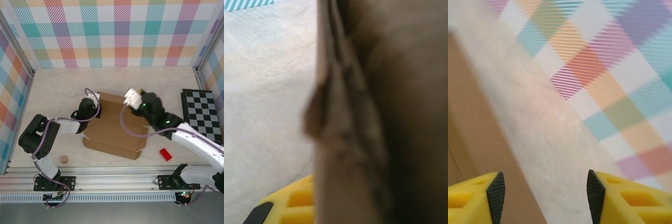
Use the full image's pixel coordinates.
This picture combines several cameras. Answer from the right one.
1. distance camera the plaid wall at (x=620, y=70)
(in inches) Return JSON.
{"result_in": 19.7}
2. Is the camera more than 38 inches away from point (x=489, y=89)? Return JSON.
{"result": false}
3. What distance is point (x=660, y=166) from the camera at in inches? Return JSON.
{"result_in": 22.5}
4. does the camera sit more than 9 inches from point (x=541, y=114)
Return JSON.
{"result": true}
5. If you measured straight from the plaid wall at (x=620, y=70) to point (x=642, y=213) with a ruler, what would you get in inches? Return JSON.
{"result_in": 18.9}
